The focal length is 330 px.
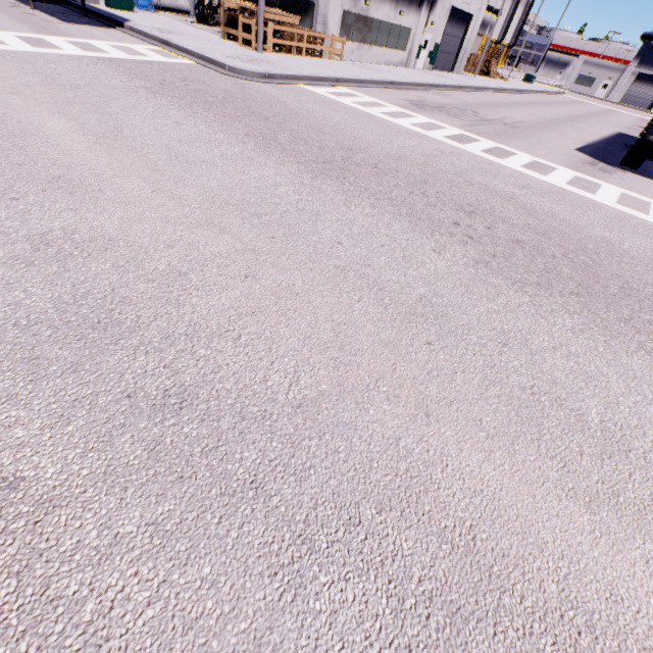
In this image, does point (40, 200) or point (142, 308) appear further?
point (40, 200)

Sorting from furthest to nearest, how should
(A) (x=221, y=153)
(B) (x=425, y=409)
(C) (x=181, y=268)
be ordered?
1. (A) (x=221, y=153)
2. (C) (x=181, y=268)
3. (B) (x=425, y=409)

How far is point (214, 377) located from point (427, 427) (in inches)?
72.9

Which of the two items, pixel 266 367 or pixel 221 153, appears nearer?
pixel 266 367

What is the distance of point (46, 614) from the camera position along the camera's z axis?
1.61m

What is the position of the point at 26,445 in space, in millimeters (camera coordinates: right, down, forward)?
(-1961, 776, 2131)

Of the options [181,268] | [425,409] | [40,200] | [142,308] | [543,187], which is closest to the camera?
[425,409]

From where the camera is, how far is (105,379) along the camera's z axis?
2566 millimetres

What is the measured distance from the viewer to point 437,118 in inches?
543

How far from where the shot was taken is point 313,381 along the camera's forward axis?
2916mm

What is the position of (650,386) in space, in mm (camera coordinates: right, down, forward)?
(3686, 679, 3715)

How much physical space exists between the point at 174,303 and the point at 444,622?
10.7 ft

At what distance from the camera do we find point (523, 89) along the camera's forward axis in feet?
115

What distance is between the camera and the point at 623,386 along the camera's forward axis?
11.9 feet

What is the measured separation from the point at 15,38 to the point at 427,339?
15.9 meters

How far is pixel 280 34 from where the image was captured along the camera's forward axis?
64.6 feet

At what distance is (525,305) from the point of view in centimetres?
446

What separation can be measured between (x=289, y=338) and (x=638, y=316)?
17.1 ft

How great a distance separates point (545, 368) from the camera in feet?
11.8

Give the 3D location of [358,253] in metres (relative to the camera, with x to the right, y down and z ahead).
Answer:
(0.46, -1.04, 4.65)

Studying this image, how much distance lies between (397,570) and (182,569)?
4.15 ft

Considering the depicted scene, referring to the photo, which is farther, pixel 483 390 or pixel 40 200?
pixel 40 200

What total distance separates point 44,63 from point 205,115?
16.6 ft
